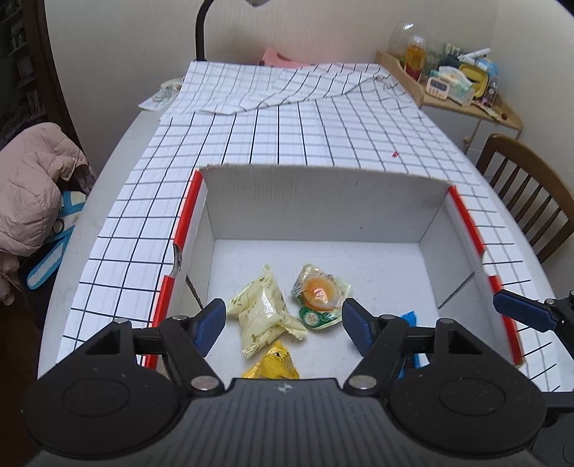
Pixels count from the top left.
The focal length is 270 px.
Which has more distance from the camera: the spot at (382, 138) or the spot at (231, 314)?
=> the spot at (382, 138)
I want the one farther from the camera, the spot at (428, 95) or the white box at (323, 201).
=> the spot at (428, 95)
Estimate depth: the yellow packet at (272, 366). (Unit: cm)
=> 19.5 cm
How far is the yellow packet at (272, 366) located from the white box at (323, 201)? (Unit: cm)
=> 17.2 cm
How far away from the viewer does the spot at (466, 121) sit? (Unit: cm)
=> 69.2 cm
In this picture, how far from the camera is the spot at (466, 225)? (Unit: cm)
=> 22.5 cm
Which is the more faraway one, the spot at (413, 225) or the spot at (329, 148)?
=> the spot at (329, 148)
